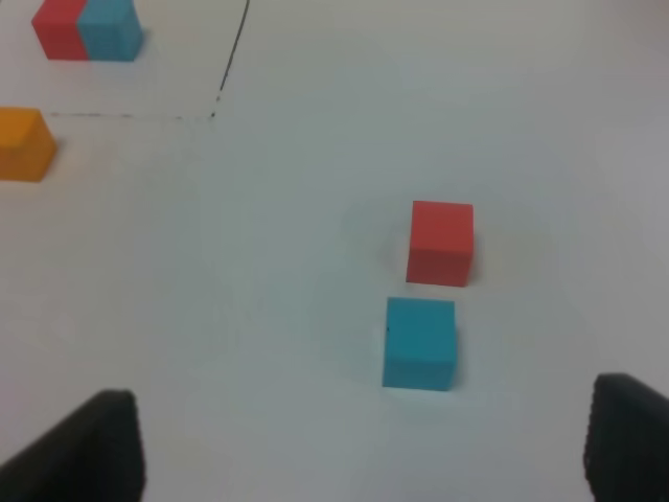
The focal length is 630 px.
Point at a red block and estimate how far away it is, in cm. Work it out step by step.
Location: (439, 244)
Edges: (438, 285), (445, 201)
Apparent size = √((445 - 438)² + (285 - 201)²) = 84 px
Physical size ≈ 5.4 cm
Distance from the camera = focal length · physical size / apparent size = 630 · 5.4 / 84 = 40.5 cm
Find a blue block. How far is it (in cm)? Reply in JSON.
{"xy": [418, 343], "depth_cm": 34.9}
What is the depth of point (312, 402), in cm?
36.3
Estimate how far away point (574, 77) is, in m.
0.55
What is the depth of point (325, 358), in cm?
38.1
